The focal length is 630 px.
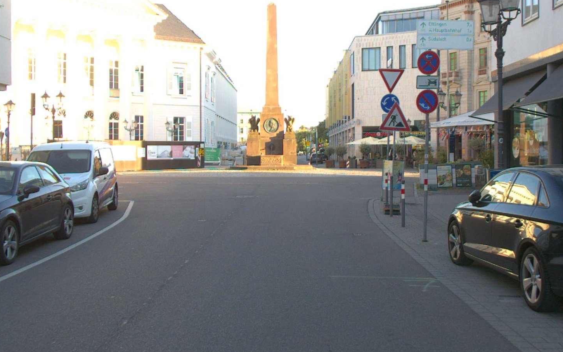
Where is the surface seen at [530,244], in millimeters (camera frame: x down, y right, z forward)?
(697, 2658, 6643)

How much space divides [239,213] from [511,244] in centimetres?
956

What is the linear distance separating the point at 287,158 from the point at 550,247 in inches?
1536

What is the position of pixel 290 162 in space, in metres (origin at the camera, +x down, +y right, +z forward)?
(-0.93, 0.67, 44.89)

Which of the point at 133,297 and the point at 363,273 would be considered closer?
the point at 133,297

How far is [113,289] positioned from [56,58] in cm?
5652

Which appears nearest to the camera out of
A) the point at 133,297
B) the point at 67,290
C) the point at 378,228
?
the point at 133,297

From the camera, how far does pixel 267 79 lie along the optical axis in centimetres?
4575

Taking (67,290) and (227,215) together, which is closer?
(67,290)

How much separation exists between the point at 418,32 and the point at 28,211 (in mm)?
63007

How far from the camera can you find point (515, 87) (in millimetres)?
19912

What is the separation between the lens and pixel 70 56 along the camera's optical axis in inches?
2216

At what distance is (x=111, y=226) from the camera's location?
44.2 feet

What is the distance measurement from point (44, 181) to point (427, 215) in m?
9.28

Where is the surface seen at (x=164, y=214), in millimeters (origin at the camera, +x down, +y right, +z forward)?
(912, -2932, 15829)

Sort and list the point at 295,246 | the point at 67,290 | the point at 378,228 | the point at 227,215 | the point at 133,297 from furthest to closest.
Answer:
the point at 227,215 > the point at 378,228 > the point at 295,246 > the point at 67,290 > the point at 133,297

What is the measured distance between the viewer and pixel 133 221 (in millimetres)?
14353

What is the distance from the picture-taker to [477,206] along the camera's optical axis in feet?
26.7

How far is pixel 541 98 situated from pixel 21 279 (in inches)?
515

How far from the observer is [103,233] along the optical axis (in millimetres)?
12407

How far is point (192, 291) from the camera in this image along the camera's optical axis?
7.11 m

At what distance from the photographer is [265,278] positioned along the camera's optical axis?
7.82 meters
